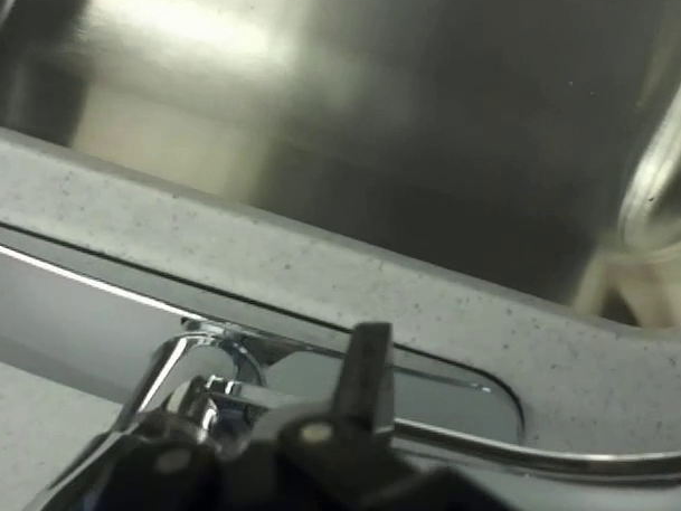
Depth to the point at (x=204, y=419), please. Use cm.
28.7 centimetres.

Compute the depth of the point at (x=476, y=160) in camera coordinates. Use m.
0.429 metres.

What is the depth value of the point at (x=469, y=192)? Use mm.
431 millimetres.

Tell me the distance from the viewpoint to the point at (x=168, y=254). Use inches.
12.9 inches.

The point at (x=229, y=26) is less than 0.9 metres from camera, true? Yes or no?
Yes.

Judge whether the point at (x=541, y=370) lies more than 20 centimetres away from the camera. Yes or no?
Yes.

